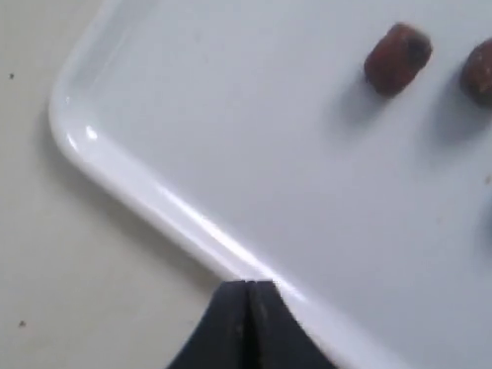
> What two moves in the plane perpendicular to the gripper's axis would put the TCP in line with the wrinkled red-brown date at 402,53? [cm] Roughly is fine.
Go 6 centimeters to the right and 5 centimeters up.
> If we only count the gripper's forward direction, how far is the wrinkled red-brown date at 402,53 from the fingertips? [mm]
About 104 millimeters, forward only.
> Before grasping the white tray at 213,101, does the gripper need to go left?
Yes
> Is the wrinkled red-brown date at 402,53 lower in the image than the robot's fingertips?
No.
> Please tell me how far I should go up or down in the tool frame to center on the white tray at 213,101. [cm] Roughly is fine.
The gripper's vertical error to the white tray at 213,101, expressed in its own frame, is 3 centimeters up.
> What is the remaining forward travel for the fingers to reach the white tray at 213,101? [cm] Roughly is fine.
Around 13 centimeters to go.
